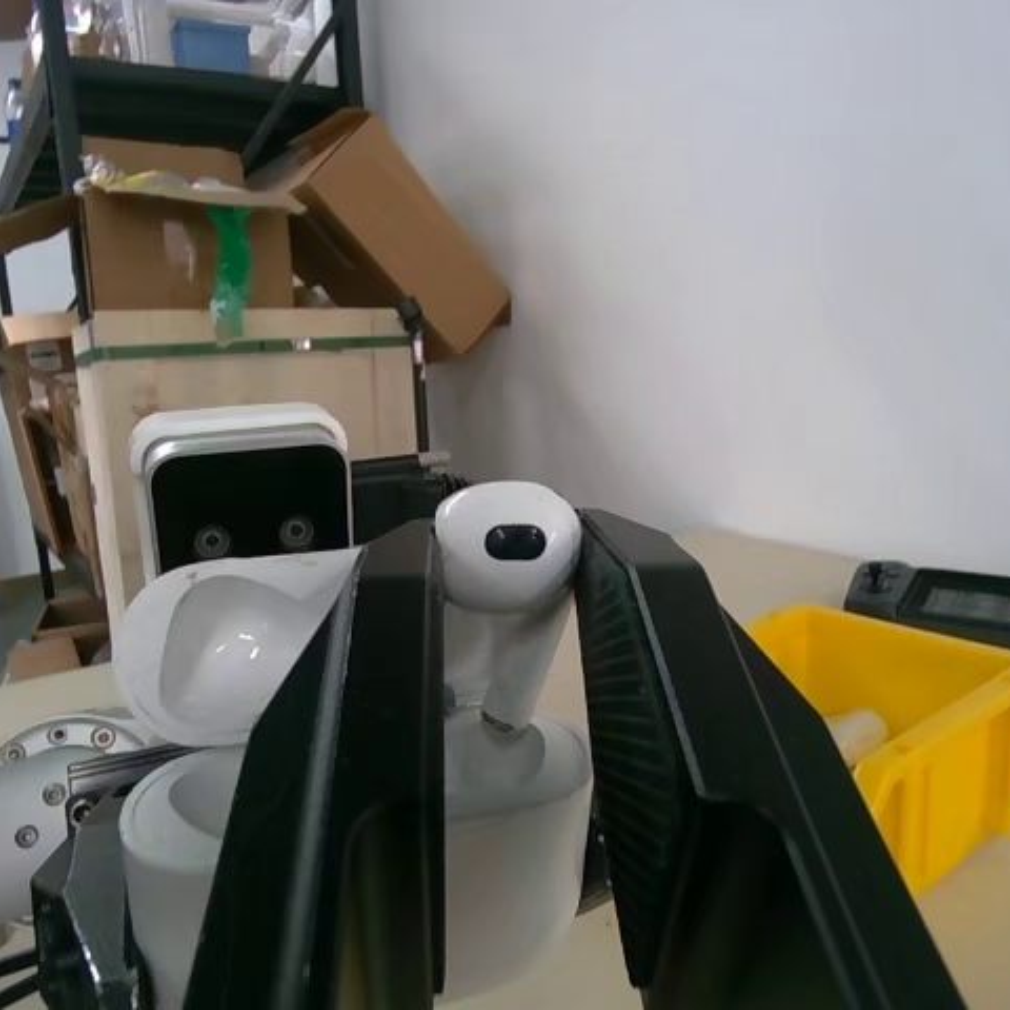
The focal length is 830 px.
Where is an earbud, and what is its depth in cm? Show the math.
Pixel: (508, 537)
Edge pixels: (499, 483), (537, 697)
Apparent size = sqrt((537 - 499)**2 + (697 - 483)**2) = 217 px
Physical size ~ 2.7 cm
Distance = focal length * physical size / apparent size = 830 * 2.7 / 217 = 10.3 cm
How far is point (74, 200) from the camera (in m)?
0.99
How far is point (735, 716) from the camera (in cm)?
6.4
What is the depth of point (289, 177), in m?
1.12
